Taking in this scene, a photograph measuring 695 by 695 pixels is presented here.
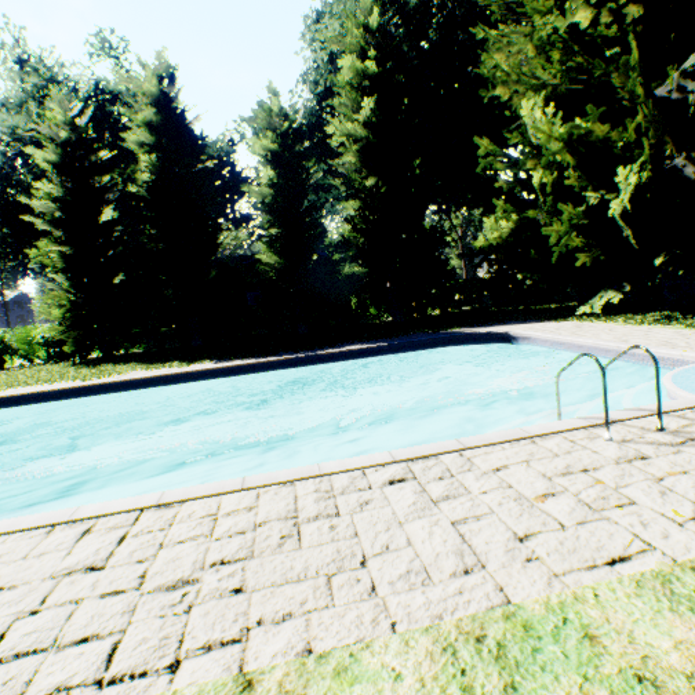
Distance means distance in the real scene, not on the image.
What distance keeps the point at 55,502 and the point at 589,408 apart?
13.2 metres

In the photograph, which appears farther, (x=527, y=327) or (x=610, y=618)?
(x=527, y=327)

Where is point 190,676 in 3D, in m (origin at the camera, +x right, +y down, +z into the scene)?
(-0.83, 1.76, 2.48)

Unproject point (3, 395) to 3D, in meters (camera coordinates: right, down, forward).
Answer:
(-10.23, 1.39, 13.58)

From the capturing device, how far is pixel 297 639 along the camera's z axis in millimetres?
2634

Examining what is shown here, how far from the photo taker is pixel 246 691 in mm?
2345

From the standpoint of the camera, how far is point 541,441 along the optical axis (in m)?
5.05

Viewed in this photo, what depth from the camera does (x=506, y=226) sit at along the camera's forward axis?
58.5 feet

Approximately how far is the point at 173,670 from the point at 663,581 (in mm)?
2907

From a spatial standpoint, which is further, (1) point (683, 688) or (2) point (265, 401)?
(2) point (265, 401)

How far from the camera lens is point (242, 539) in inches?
149

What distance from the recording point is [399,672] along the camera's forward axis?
233cm

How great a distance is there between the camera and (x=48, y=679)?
2598 millimetres

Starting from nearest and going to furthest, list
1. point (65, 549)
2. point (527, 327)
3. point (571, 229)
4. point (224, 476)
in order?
point (65, 549), point (224, 476), point (571, 229), point (527, 327)

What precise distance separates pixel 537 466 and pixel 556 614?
2.03 metres

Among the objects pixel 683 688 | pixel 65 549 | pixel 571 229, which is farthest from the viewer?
pixel 571 229

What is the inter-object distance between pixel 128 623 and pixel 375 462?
8.78ft

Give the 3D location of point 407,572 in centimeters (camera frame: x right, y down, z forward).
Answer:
(42, 154, 308)

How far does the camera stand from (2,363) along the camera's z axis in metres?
23.4

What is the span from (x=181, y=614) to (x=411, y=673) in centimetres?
155

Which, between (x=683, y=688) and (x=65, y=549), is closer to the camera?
(x=683, y=688)

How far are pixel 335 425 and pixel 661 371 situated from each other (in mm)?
8981

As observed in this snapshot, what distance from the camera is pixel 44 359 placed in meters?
23.4
